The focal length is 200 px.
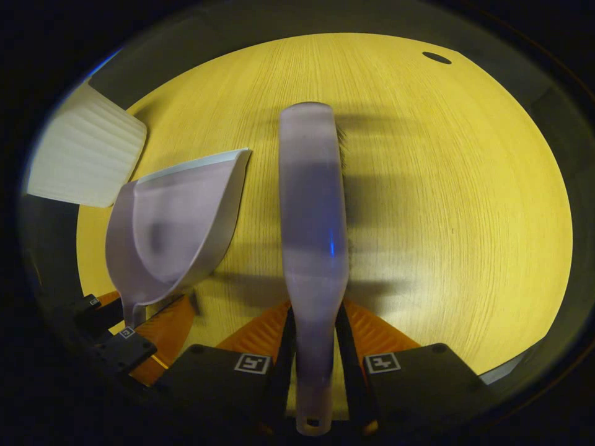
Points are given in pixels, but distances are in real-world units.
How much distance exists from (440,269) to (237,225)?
0.571 ft

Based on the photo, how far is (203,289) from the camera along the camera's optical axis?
0.167 meters

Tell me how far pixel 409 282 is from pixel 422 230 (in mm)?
48

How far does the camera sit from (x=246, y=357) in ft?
0.203

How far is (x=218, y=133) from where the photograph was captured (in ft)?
0.590

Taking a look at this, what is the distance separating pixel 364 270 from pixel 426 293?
0.060 m

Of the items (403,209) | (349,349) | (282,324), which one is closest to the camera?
(349,349)

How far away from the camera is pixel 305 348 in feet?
0.296

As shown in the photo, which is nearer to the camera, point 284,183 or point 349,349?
point 349,349

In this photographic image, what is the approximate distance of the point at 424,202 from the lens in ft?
0.434

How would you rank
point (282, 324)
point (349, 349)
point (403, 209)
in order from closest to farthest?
point (349, 349)
point (282, 324)
point (403, 209)

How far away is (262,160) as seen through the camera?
0.165 meters

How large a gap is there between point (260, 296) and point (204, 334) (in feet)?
0.319

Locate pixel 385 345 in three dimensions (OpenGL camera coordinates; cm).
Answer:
(4.1, -6.6, -7.0)

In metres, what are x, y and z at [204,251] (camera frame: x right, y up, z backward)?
(-0.065, -0.022, -0.127)

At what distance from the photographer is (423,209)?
132 mm

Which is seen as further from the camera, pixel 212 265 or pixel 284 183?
pixel 212 265

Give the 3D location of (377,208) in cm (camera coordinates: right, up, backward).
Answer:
(5.9, 1.3, -13.9)

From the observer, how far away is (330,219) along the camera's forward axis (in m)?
0.098

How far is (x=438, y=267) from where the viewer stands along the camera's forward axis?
125 mm

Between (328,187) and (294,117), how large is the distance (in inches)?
2.02

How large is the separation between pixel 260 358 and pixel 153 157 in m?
0.282
